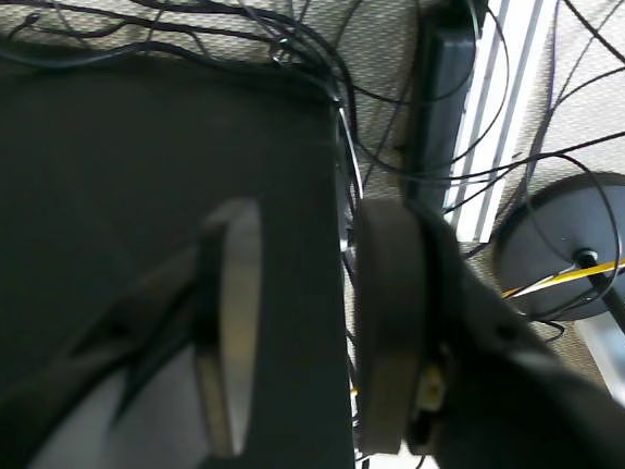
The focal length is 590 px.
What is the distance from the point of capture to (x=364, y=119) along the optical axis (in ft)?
2.167

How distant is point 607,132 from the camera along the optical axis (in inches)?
26.70

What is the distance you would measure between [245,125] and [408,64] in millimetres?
227

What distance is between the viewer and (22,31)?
1.995 feet

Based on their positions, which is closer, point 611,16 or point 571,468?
point 571,468

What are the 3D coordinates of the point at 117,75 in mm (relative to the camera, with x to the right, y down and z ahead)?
(-174, -141, 542)

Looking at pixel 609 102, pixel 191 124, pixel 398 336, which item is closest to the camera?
pixel 398 336

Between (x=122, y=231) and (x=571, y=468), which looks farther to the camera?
(x=122, y=231)

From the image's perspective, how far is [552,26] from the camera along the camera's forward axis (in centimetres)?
61.3

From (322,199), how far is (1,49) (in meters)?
0.357

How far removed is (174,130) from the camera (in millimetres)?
466

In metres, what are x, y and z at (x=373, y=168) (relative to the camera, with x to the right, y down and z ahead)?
(0.069, -0.074, 0.677)

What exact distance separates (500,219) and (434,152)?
146mm

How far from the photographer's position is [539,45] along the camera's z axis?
1.977 ft

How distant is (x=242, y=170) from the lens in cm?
42.6

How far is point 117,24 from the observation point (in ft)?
1.987

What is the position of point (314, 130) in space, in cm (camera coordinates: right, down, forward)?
(0.2, -8.5, 49.2)

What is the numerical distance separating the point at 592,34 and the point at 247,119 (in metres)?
0.381

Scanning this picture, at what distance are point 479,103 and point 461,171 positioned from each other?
0.077 m

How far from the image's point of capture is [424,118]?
0.620m

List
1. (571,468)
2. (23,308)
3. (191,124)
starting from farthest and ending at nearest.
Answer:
(191,124) → (23,308) → (571,468)

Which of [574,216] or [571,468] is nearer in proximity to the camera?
[571,468]

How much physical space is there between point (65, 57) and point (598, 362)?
73.7 cm
